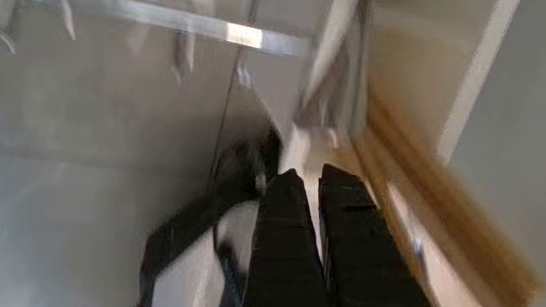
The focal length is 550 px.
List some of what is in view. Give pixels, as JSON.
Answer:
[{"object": "chopsticks", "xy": [447, 234]}]

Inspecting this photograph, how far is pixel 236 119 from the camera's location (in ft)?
2.64

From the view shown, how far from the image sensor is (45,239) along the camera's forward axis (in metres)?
0.80

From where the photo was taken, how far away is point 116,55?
2.356 feet

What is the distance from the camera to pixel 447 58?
25.2 cm

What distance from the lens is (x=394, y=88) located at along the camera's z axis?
0.864 feet

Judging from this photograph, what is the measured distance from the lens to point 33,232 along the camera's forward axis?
0.80m

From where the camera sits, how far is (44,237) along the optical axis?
0.80 metres
